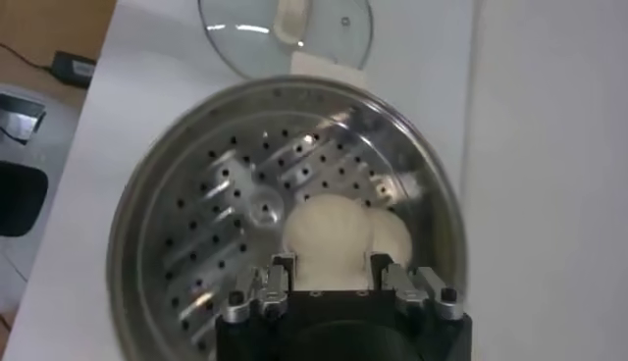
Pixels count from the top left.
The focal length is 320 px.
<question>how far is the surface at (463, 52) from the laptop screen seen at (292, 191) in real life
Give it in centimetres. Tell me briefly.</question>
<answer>I can't find the laptop screen in this picture.</answer>
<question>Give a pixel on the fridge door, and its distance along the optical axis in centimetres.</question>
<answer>This photo doesn't show any fridge door.</answer>
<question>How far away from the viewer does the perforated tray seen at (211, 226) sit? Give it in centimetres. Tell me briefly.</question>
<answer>The perforated tray seen at (211, 226) sits 31 centimeters from the camera.</answer>
